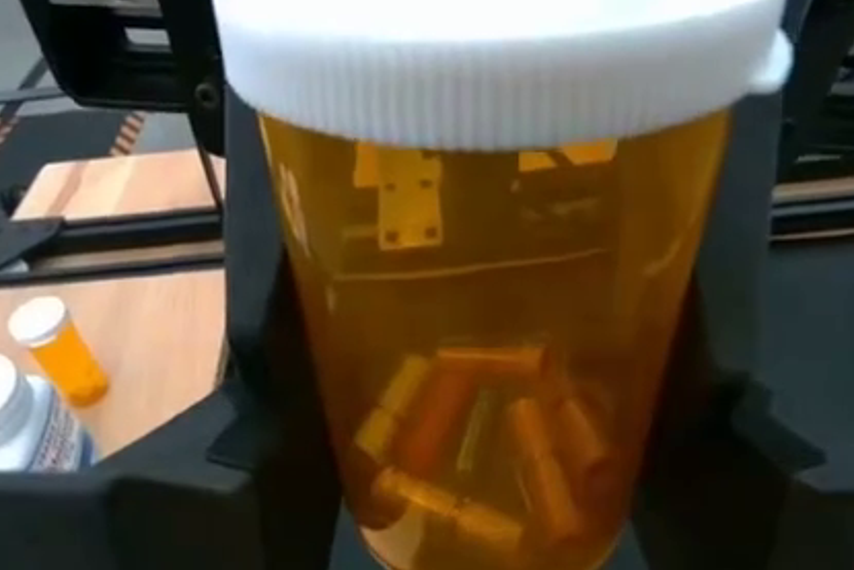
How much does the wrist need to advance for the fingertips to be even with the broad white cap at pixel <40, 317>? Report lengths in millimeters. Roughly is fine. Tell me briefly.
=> 188 mm forward.
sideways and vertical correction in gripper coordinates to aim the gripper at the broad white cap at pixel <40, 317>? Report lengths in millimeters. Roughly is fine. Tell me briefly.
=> The gripper should go 188 mm left and 93 mm down.
